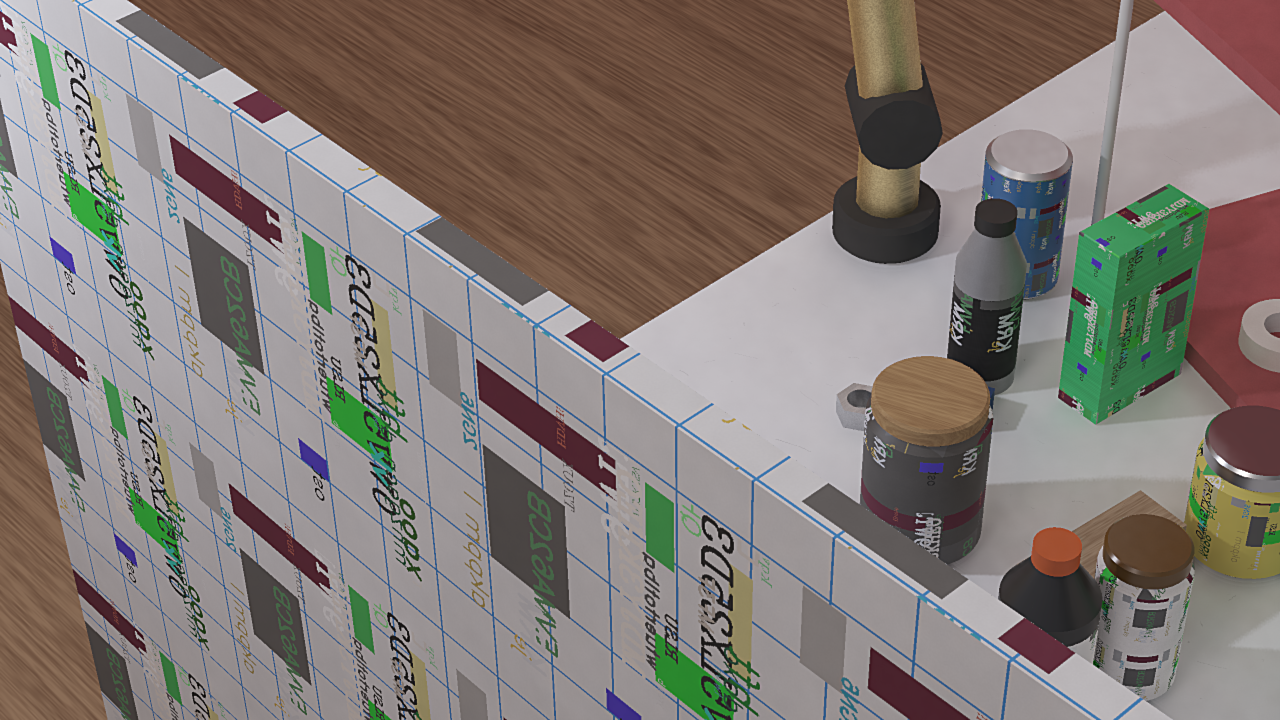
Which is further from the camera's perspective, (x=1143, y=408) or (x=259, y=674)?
(x=1143, y=408)

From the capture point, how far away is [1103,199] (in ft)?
6.25

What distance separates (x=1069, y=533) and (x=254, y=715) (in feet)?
1.67

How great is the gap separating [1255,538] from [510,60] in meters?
2.02

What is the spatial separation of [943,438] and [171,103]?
25.28 inches

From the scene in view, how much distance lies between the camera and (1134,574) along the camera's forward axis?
1.52 m

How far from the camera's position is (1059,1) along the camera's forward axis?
141.23 inches

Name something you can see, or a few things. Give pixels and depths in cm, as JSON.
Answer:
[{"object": "can", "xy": [1036, 196], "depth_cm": 183.9}, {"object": "nut", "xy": [850, 405], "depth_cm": 179.2}]

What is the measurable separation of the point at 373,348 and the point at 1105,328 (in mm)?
774

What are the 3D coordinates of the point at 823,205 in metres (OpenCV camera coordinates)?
(0.242, -0.204, 3.216)

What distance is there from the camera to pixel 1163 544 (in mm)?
1531

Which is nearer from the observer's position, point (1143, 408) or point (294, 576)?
point (294, 576)

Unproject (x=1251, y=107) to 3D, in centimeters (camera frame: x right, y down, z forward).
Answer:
(52.8, -21.8, 210.4)

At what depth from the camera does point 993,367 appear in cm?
180.5

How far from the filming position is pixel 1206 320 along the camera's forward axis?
6.103 ft

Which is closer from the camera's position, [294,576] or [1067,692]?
[1067,692]

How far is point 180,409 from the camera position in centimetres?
132.5

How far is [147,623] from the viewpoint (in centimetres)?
153.4
